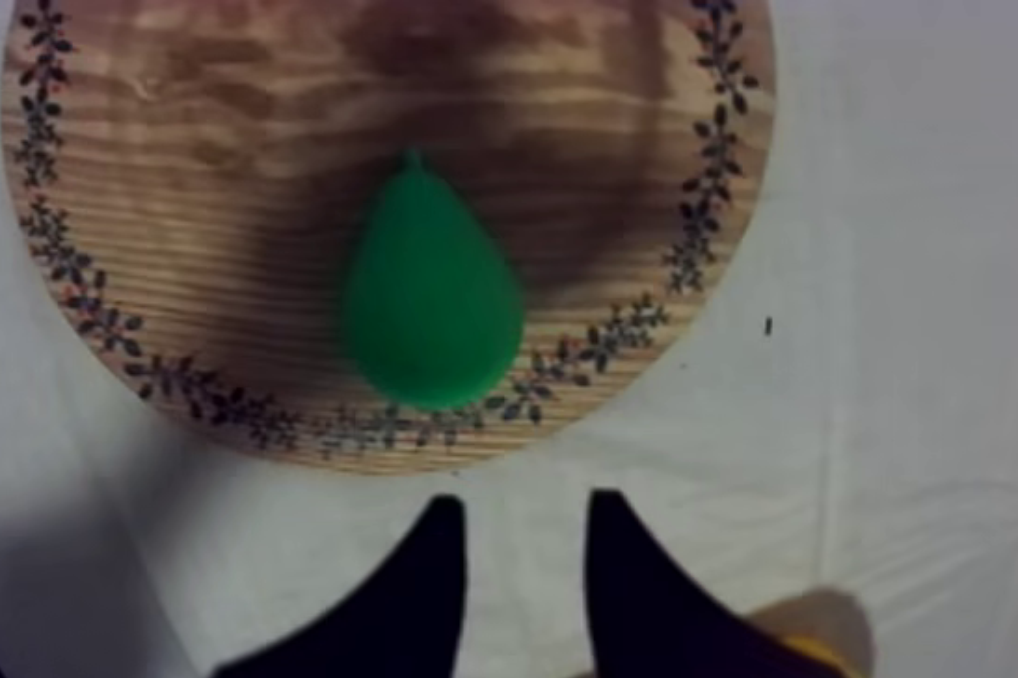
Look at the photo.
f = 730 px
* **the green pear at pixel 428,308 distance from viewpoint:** 22cm
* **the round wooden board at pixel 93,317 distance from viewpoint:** 24cm
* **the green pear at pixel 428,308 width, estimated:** 7cm
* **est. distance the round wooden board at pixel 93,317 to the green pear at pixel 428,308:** 14cm
